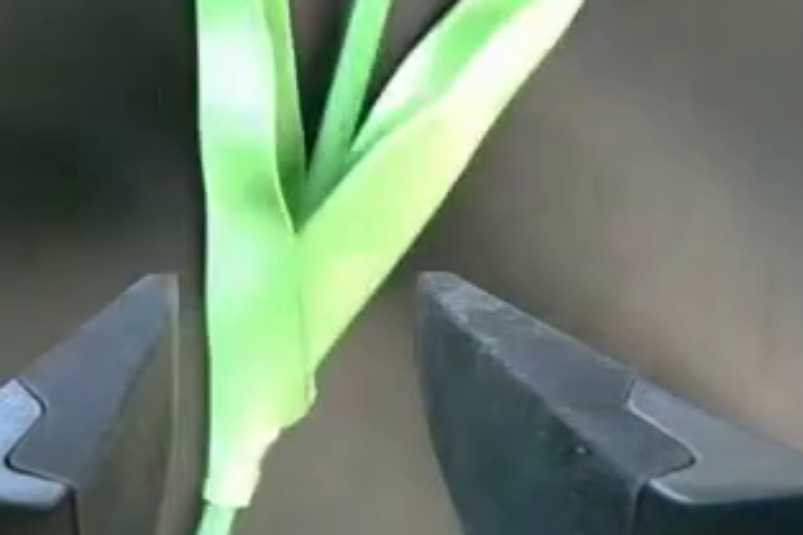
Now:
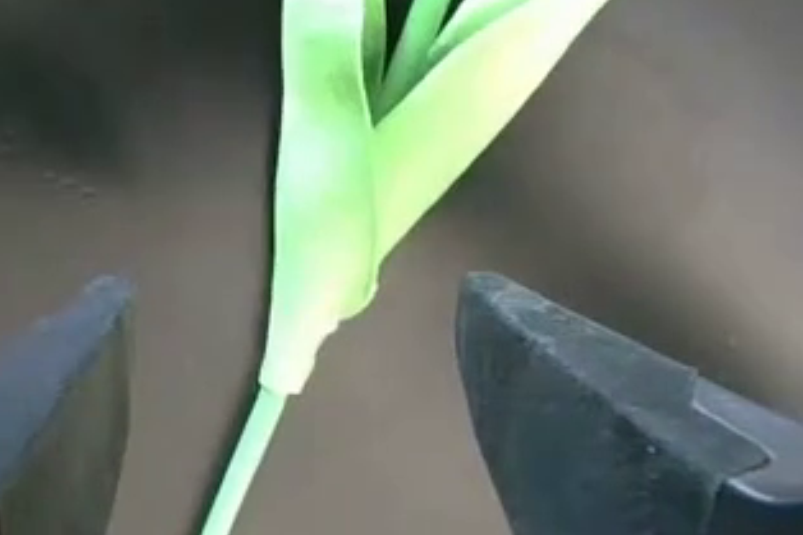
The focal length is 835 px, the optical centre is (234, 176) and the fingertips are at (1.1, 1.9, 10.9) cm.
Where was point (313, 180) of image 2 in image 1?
[242, 289]
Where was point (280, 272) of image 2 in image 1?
[216, 388]
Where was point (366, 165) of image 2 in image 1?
[293, 271]
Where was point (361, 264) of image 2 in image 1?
[297, 371]
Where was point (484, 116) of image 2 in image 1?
[404, 217]
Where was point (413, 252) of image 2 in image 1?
[348, 354]
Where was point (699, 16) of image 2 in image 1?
[606, 102]
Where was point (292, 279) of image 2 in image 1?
[230, 391]
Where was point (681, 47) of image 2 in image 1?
[593, 131]
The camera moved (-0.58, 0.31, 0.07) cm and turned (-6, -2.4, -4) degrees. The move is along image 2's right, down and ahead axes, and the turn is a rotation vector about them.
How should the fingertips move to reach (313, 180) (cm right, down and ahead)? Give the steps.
Same point in image 1: (242, 289)
Lens distortion: small
Without the rotation = (242, 289) rotated by (6, 2.4, 4) degrees = (272, 203)
Parallax in x = 272 − 313 = -41 px
Pixels from centre = 272 − 234 = 38 px
Depth = (focal length × move right − pixels from centre × move ahead) ÷ parallax = (835 × (-0.58) − 38 × 0.07) ÷ (-41) = (-484.3 − 2.66) ÷ (-41) = -486.96 ÷ (-41) = 11.9 cm
Right of the camera = (x − centre x) × depth ÷ focal length = (313 − 234) × 11.9 ÷ 835 = 1.1 cm
Down from the camera = (y − centre y) × depth ÷ focal length = (180 − 176) × 11.9 ÷ 835 = 0.1 cm
From the fingertips = (right, down, depth) − fingertips = (1.1, 0.1, 11.9) − (1.1, 1.9, 10.9) = (0.0, -1.8, 1.0) cm
Between the fingers? no
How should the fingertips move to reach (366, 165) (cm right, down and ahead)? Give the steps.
Same point in image 1: (293, 271)
Lens distortion: small
Without the rotation = (293, 271) rotated by (6, 2.4, 4) degrees = (324, 188)
Parallax in x = 324 − 366 = -42 px
Pixels from centre = 324 − 234 = 90 px
Depth = (focal length × move right − pixels from centre × move ahead) ÷ parallax = (835 × (-0.58) − 90 × 0.07) ÷ (-42) = (-484.3 − 6.3) ÷ (-42) = -490.6 ÷ (-42) = 11.7 cm
Right of the camera = (x − centre x) × depth ÷ focal length = (366 − 234) × 11.7 ÷ 835 = 1.8 cm
Down from the camera = (y − centre y) × depth ÷ focal length = (165 − 176) × 11.7 ÷ 835 = -0.2 cm
From the fingertips = (right, down, depth) − fingertips = (1.8, -0.2, 11.7) − (1.1, 1.9, 10.9) = (0.7, -2.1, 0.8) cm
Between the fingers? maybe
